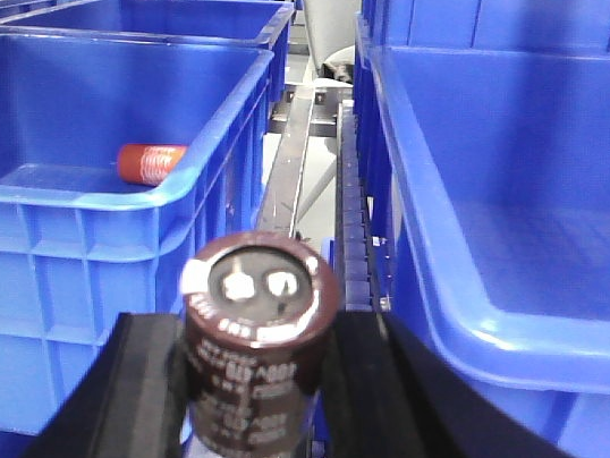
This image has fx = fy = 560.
Query: what depth is the dark brown cylindrical capacitor at
Give it in meters. Format: JSON
Result: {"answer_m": 0.089}
Query: Longest side of the dark brown cylindrical capacitor — how long? Give it in meters. Format: JSON
Result: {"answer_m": 0.042}
Query: What's the 3D distance the dark brown cylindrical capacitor to the red cylinder? Give it in meters. Format: JSON
Result: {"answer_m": 0.585}
